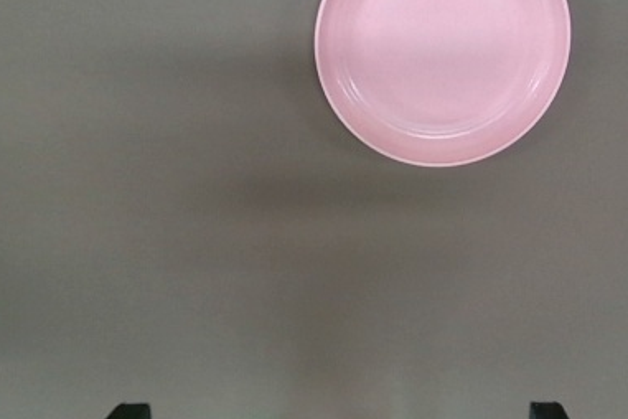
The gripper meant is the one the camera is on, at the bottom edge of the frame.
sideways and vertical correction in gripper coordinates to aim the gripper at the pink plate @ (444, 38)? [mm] The gripper should go 59 mm to the right and 140 mm up.
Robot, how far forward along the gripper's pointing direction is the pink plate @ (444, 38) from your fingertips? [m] Approx. 0.360 m.
